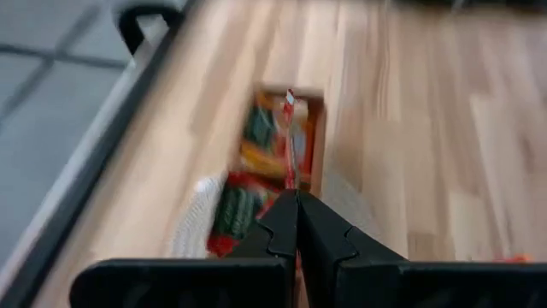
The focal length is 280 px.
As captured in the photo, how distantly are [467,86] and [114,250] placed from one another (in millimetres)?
454

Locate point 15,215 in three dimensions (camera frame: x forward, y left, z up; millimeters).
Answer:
(1151, 1090, -247)

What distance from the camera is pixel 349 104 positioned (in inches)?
13.66

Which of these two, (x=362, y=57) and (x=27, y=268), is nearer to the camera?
(x=27, y=268)

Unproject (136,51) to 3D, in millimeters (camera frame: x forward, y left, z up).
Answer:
(430, 218, 163)

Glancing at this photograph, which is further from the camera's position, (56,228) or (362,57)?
(362,57)

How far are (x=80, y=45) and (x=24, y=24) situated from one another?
498mm

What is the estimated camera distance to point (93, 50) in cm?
167.2

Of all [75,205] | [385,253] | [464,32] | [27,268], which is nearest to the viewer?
[385,253]

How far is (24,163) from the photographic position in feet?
4.17

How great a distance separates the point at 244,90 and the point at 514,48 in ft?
1.30

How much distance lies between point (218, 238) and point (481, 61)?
42.7cm

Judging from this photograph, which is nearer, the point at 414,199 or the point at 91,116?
the point at 414,199

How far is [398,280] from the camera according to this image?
0.04m

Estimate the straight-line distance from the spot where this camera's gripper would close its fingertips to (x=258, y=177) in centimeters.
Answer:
12.7

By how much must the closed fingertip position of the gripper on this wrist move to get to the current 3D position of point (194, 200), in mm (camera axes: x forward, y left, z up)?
(168, 91, -25)

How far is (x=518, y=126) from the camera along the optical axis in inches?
12.93

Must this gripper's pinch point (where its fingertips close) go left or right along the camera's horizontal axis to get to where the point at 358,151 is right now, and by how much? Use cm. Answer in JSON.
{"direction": "right", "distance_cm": 8.4}

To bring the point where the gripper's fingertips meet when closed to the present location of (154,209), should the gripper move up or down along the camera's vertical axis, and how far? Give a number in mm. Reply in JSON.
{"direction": "down", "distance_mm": 34}

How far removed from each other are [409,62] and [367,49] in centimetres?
6.1

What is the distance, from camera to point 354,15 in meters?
0.44

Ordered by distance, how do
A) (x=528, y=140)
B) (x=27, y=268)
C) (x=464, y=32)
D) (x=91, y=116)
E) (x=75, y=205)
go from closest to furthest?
1. (x=27, y=268)
2. (x=75, y=205)
3. (x=528, y=140)
4. (x=464, y=32)
5. (x=91, y=116)

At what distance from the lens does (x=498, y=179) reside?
0.29 meters

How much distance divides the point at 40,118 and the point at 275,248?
5.970 feet

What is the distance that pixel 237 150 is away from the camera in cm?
23.7

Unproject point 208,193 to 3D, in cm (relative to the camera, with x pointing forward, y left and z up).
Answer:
(28.1, 6.7, -3.8)

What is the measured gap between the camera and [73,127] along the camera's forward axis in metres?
1.38
